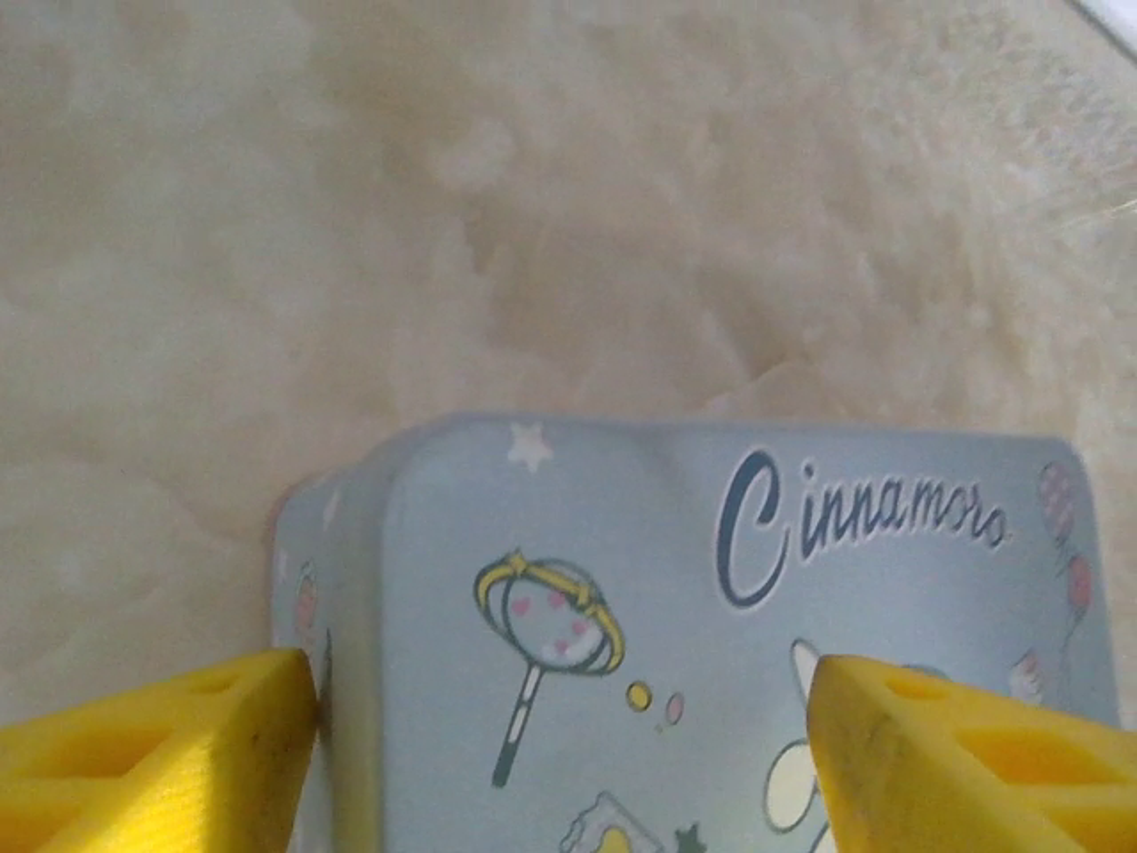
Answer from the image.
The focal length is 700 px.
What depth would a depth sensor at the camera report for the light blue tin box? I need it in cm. 8.2
